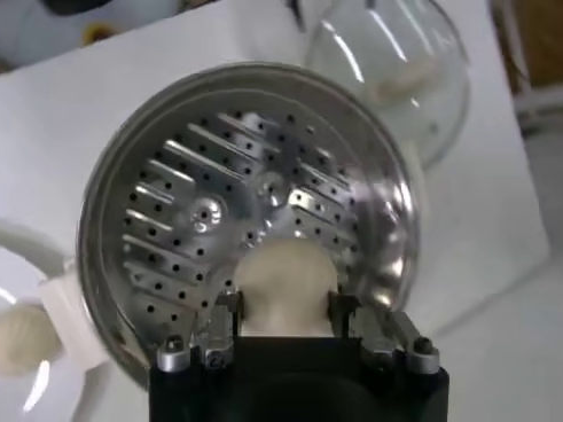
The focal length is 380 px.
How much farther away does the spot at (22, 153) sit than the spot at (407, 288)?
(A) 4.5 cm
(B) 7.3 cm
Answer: B
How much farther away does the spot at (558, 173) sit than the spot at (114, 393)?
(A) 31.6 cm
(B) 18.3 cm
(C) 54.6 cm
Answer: C
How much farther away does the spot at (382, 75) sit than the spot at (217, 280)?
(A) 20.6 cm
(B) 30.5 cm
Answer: A
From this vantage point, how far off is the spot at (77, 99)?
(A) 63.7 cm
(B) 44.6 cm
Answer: B
